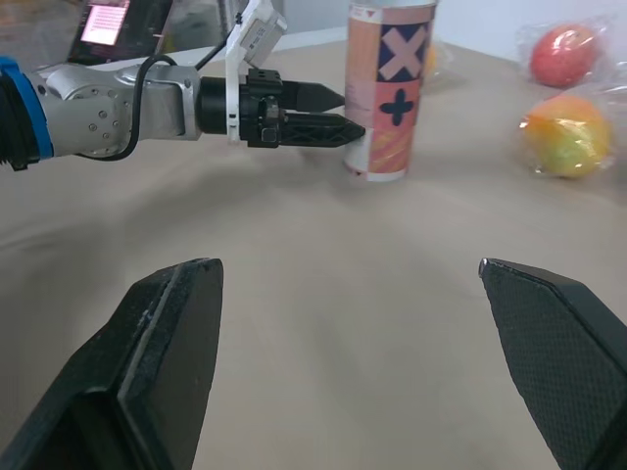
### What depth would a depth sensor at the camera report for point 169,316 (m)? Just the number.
0.066

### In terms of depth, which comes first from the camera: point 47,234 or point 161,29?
point 47,234

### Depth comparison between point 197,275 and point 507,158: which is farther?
point 507,158

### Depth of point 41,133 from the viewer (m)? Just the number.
0.247

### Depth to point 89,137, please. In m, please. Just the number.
0.267

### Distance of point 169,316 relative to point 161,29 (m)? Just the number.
0.918

